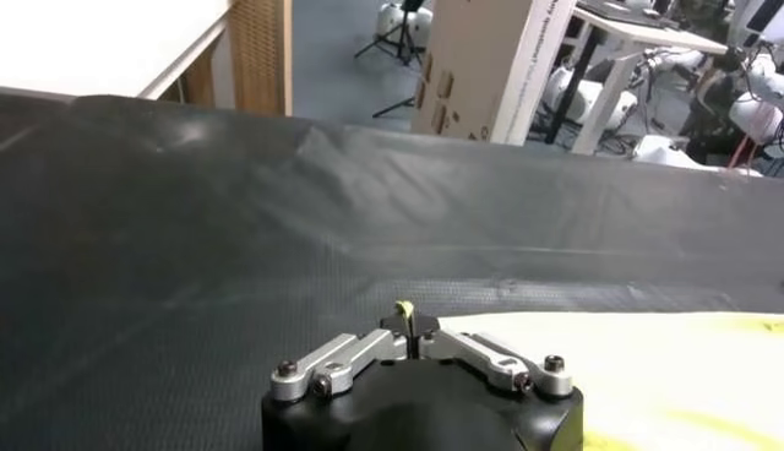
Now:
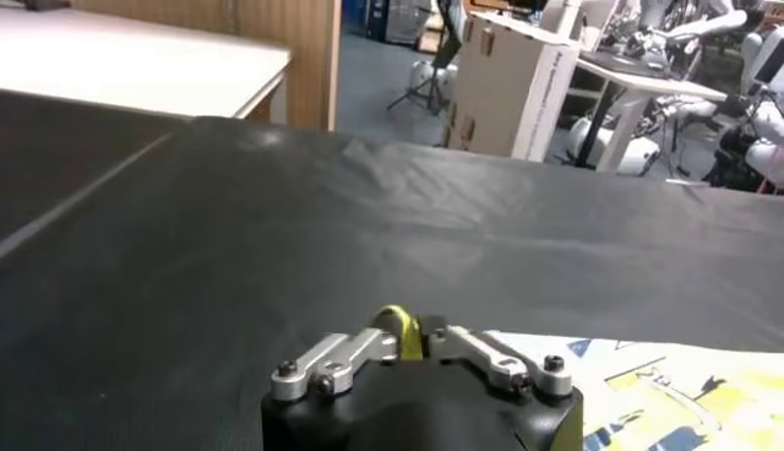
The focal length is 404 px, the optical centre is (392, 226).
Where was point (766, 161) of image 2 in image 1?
[749, 116]
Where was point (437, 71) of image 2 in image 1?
[408, 15]
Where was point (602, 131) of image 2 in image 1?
[582, 84]
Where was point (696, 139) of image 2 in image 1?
[670, 88]
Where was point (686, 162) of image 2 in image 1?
[661, 114]
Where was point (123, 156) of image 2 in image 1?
out of view
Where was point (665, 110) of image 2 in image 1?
[651, 61]
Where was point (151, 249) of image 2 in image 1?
out of view
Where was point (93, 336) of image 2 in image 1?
out of view
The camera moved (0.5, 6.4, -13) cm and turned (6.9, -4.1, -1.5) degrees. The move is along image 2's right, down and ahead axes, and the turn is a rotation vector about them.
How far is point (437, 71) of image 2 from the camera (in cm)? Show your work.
In image 1: (408, 15)
Lens distortion: small
Without the rotation = (408, 15) rotated by (-6.9, 4.1, 1.5) degrees = (440, 73)
Parallax in x = 440 - 437 = 3 px, too small to triangulate
Depth ~ 340.3 cm
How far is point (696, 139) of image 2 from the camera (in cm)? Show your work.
In image 1: (670, 88)
Lens distortion: small
Without the rotation = (670, 88) rotated by (-6.9, 4.1, 1.5) degrees = (708, 142)
Parallax in x = 708 - 696 = 12 px
Pixels from centre = 708 - 392 = 316 px
Depth = (focal length * move right - pixels from centre * move ahead) / parallax = (404 * 0.5 - 316 * (-13)) / 12 = (202 - (-4108)) / 12 = 4310 / 12 = 359.2 cm
